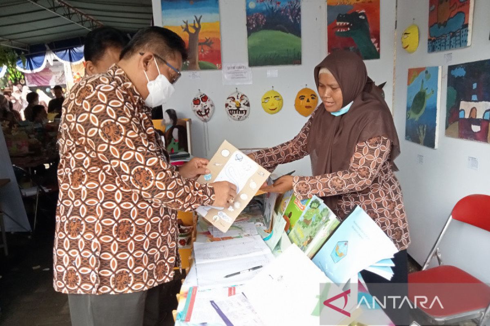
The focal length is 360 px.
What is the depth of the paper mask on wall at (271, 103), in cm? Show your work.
Opposite edges: (272, 89), (272, 114)
Actual size ~ 24.6 cm
Apparent size = 114 - 89 = 25 px
Depth = focal length * actual size / apparent size = 360 * 24.6 / 25 = 354.2 cm
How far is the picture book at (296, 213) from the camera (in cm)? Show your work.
Opposite edges: (308, 198), (288, 233)
Actual size ~ 18.5 cm
Apparent size = sqrt((308 - 288)**2 + (233 - 198)**2) = 40 px
Depth = focal length * actual size / apparent size = 360 * 18.5 / 40 = 166.5 cm
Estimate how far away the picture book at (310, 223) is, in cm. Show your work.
Opposite edges: (328, 207), (297, 246)
Actual size ~ 19.6 cm
Apparent size = sqrt((328 - 297)**2 + (246 - 207)**2) = 50 px
Depth = focal length * actual size / apparent size = 360 * 19.6 / 50 = 141.1 cm
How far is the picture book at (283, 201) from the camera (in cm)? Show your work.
Opposite edges: (289, 191), (278, 213)
Actual size ~ 12.9 cm
Apparent size = sqrt((289 - 278)**2 + (213 - 191)**2) = 25 px
Depth = focal length * actual size / apparent size = 360 * 12.9 / 25 = 185.8 cm
